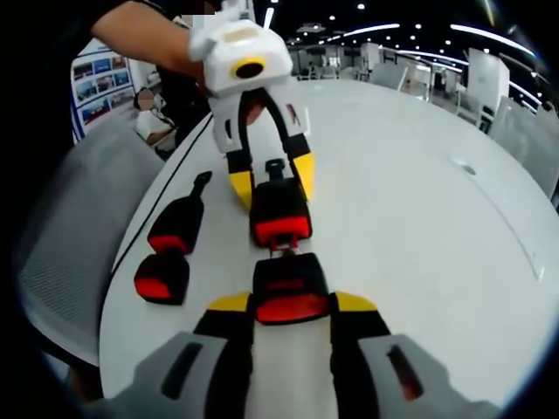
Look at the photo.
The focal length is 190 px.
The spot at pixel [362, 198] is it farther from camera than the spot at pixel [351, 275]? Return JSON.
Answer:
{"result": true}
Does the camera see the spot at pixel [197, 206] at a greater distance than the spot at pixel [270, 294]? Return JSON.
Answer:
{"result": true}
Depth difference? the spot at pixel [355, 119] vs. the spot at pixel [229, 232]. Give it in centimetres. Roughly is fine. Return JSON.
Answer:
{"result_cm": 21}
